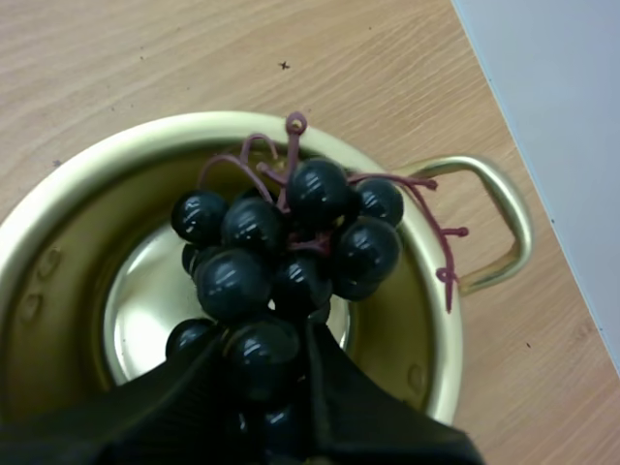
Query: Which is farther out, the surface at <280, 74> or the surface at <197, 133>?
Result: surface at <280, 74>
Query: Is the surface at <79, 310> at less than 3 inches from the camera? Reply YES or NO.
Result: NO
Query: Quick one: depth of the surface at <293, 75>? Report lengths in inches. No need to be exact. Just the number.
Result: 8
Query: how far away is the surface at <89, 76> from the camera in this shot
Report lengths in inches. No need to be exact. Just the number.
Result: 7
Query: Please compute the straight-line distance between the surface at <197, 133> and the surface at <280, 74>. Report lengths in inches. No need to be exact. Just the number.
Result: 4
